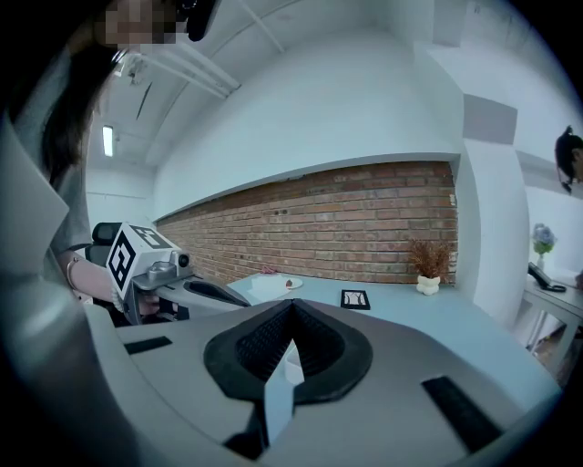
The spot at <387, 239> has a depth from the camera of 663 millimetres.
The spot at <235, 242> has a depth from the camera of 1218 millimetres.
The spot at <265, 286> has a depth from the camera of 697 millimetres.
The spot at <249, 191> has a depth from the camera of 1128 millimetres.
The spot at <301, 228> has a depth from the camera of 903 millimetres.
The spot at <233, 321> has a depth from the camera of 67 millimetres.
